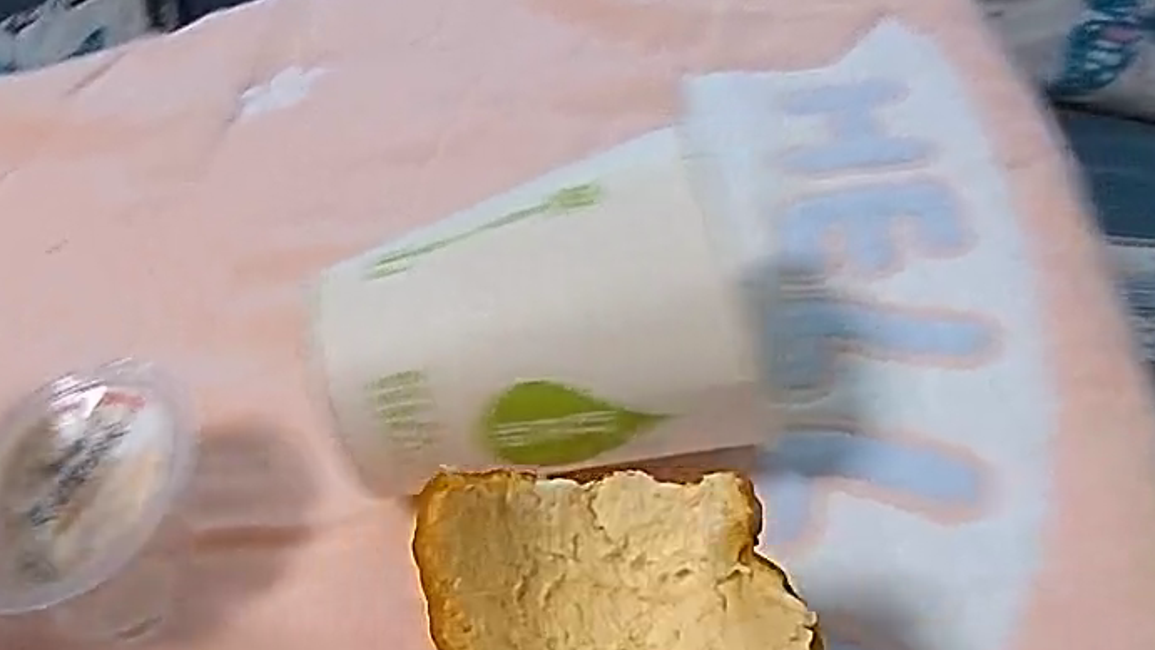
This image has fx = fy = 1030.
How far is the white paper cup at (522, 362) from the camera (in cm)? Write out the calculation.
True size ≈ 8.4 cm
Edges: (338, 439), (739, 272)
Size in the image = √((739 − 338)² + (439 − 272)²) = 434 px
Distance = focal length × true size ÷ size in the image = 1030 × 8.4 ÷ 434 = 19.9 cm
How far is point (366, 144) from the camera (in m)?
0.358
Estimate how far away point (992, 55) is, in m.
0.345
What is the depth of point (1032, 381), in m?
0.227
